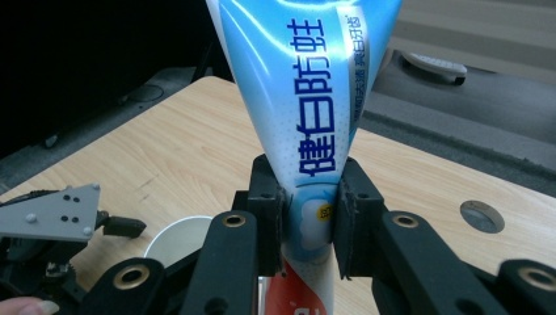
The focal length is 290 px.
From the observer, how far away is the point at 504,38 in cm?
114.8

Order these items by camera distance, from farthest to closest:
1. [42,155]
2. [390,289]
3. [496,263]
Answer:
[42,155]
[496,263]
[390,289]

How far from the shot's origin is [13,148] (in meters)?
1.203

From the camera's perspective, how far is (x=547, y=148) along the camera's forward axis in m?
1.342

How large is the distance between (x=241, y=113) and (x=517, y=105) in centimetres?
179.2

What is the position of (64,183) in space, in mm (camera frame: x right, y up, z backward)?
(-308, -37, -410)

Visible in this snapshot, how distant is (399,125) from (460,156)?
32.7cm

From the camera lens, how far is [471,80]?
70.90 inches

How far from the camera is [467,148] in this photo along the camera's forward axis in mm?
1374

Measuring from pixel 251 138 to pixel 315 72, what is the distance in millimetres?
405

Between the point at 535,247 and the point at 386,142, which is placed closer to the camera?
the point at 535,247

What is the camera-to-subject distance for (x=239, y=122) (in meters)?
0.508

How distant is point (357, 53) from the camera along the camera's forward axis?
0.247 ft

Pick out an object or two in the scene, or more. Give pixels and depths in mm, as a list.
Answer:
- round metal insert (483,217): 358 mm
- tube (308,99): 75 mm

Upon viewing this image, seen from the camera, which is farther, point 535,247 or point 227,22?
point 535,247

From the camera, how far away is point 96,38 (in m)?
1.289

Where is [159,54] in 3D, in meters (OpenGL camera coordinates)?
(-0.685, 0.596, -1.647)

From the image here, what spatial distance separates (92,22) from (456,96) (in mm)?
1934
